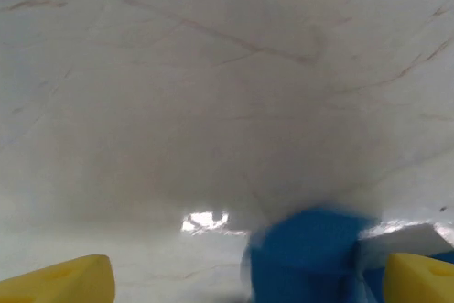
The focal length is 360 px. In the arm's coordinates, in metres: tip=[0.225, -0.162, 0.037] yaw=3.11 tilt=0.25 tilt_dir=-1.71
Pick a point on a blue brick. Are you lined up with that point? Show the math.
Blue brick: at (309, 275)
Spot straight below the gripper: (245, 233)
Error right in the picture ~ 0.021 m
Error up in the picture ~ -0.015 m
Picture right, in the arm's axes = (cos(yaw), sin(yaw)) = (cos(3.11), sin(3.11)) = (-1.000, 0.032)
Picture up, in the arm's axes = (-sin(yaw), cos(yaw)) = (-0.032, -1.000)
Move = error right * picture right + error up * picture up = 0.021 * (-1.000, 0.032) + (-0.015) * (-0.032, -1.000) = (-0.021, 0.016) m
Target = tip + move = (0.225, -0.162) + (-0.021, 0.016) = (0.204, -0.146) m
Distance to move = sqrt((-0.021)**2 + 0.016**2) = 0.026 m
Lined up (within 0.02 m)? 0.026 >= 0.02, so no
